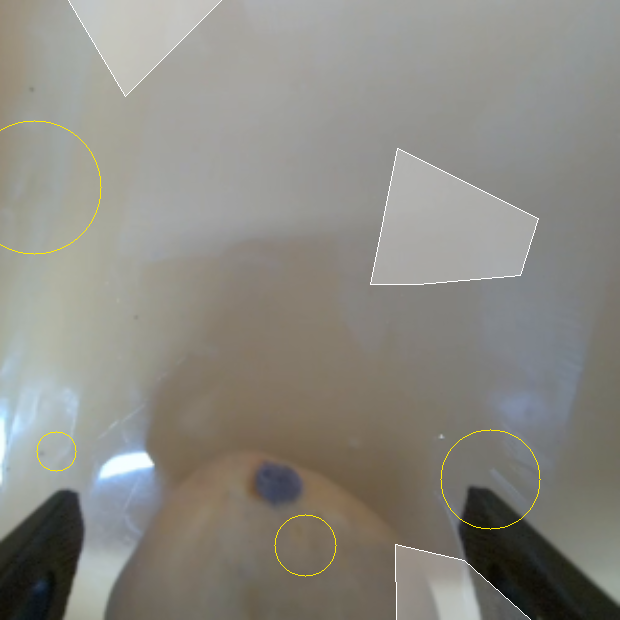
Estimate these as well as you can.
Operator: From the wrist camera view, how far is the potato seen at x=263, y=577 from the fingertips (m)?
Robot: 0.020 m.
